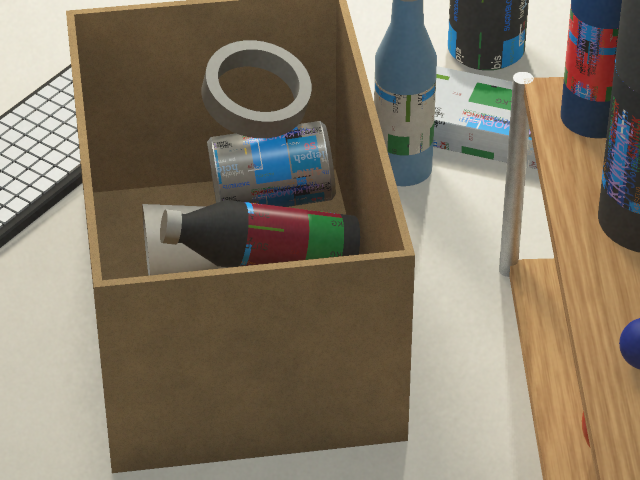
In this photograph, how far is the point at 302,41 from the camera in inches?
80.40

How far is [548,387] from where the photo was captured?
6.270 ft

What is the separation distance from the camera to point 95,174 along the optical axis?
2.113 m

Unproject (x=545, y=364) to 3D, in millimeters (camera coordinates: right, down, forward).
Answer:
(203, 112, 1933)

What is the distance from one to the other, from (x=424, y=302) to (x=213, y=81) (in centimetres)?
28.9

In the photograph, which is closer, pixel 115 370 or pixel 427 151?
pixel 115 370

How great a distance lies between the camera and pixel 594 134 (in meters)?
1.827

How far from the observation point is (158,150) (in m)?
2.105

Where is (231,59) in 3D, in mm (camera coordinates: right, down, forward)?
(-82, -167, 1979)

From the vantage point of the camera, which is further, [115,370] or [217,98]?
[217,98]

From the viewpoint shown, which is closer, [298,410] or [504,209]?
[298,410]

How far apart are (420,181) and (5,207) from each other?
0.411m

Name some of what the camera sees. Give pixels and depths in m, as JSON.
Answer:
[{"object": "bottle", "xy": [261, 233], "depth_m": 1.886}]

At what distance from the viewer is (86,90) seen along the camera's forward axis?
6.703ft

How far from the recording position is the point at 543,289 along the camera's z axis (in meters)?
2.006

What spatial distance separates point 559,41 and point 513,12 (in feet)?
0.353

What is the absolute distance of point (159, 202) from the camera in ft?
6.944

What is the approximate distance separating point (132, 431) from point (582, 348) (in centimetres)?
41.2
